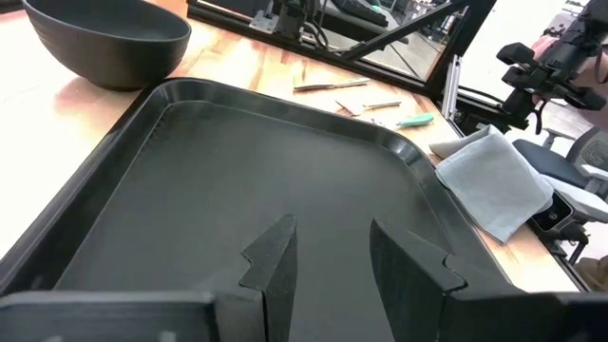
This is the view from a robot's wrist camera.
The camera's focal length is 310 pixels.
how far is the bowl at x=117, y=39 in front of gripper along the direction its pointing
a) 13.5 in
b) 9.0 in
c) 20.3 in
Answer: b
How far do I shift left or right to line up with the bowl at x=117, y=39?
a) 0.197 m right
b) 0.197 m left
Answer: b
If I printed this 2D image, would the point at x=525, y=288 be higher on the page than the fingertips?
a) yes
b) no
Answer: b
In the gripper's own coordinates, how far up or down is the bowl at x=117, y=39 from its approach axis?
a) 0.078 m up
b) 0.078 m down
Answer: a
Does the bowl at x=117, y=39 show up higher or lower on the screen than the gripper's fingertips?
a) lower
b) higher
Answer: b
